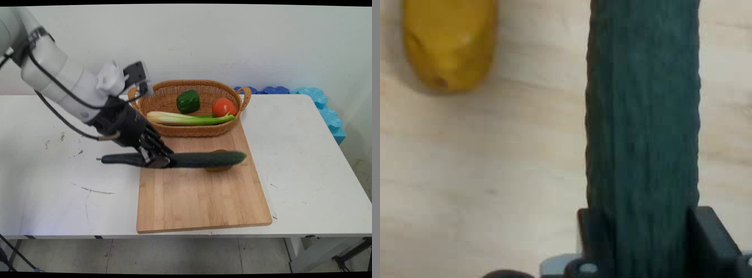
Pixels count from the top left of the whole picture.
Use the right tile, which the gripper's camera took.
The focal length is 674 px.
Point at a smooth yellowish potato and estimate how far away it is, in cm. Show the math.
Position in the image: (449, 7)
Opposite edges: (401, 7), (497, 7)
Size in pixels = 497 - 401 = 96 px
Physical size: about 4.9 cm
Distance from the camera = focal length * physical size / size in pixels = 674 * 4.9 / 96 = 34.4 cm
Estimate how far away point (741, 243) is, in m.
0.376
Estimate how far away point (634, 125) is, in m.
0.189
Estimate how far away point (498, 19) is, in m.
0.397
